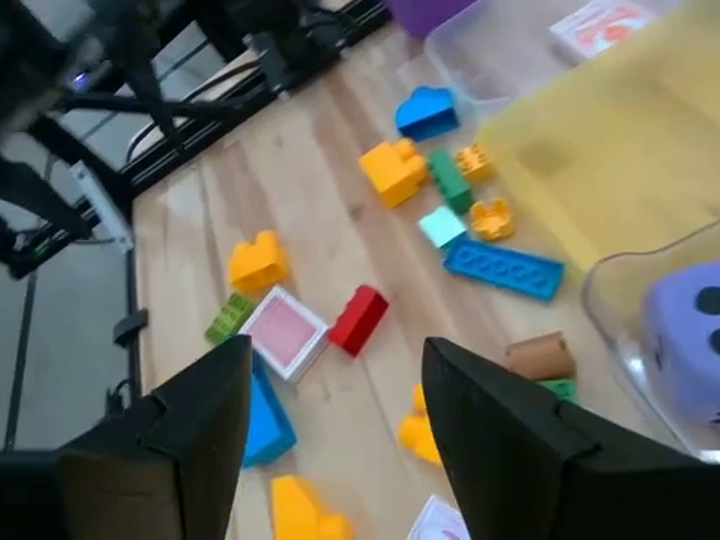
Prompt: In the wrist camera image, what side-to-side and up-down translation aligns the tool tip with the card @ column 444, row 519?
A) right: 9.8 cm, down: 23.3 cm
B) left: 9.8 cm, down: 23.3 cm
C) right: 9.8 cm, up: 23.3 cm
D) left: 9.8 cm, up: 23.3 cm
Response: A)

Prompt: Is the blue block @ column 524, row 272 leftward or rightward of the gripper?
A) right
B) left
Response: A)

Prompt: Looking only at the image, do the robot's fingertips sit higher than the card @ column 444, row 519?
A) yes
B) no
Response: A)

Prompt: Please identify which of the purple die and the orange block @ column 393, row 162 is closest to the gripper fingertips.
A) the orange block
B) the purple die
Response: B)

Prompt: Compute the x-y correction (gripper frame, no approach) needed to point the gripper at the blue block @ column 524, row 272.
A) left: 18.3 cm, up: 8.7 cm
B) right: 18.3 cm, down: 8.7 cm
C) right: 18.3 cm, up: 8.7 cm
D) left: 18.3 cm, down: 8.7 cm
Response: B)

